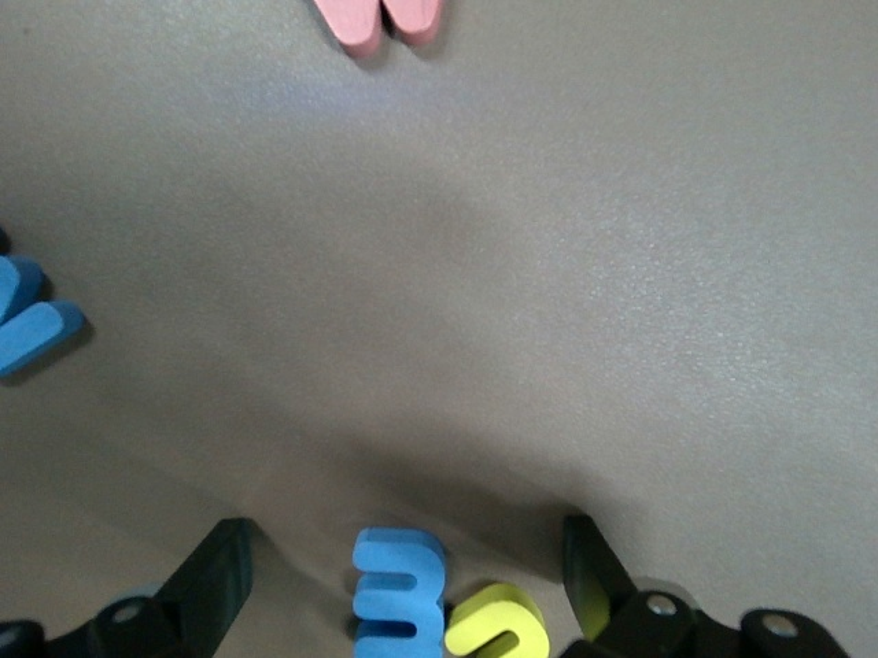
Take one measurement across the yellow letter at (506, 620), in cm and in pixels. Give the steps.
Real span ≈ 2.4 cm
Endpoints: (449, 620), (542, 620)
Span in pixels = 542 - 449 = 93 px
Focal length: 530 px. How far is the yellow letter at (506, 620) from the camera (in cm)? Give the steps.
Depth = focal length * real span / span in pixels = 530 * 2.4 / 93 = 13.7 cm
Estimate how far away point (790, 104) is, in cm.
12.6
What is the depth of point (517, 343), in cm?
13.5
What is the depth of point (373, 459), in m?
0.14
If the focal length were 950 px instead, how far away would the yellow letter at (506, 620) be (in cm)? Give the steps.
Depth = focal length * real span / span in pixels = 950 * 2.4 / 93 = 24.5 cm
